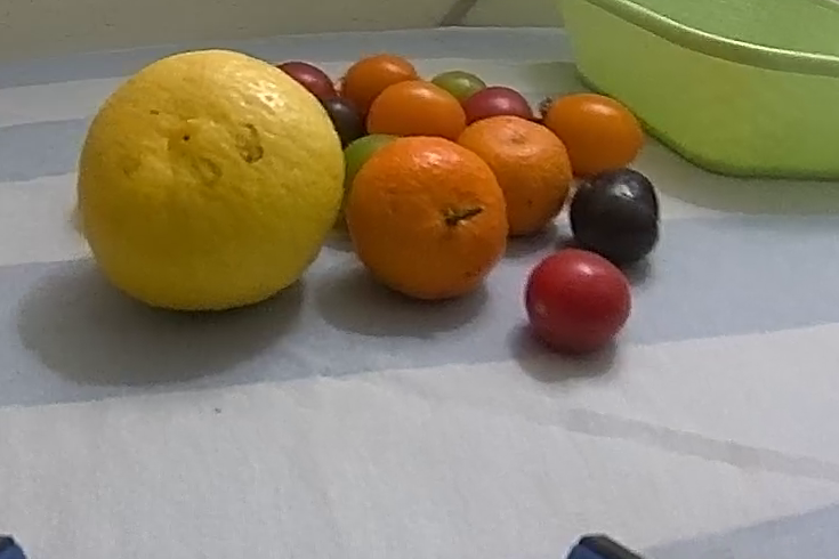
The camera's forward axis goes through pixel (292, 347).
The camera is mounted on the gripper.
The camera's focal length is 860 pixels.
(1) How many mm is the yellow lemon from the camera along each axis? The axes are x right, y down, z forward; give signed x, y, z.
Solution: (-23, -43, 196)
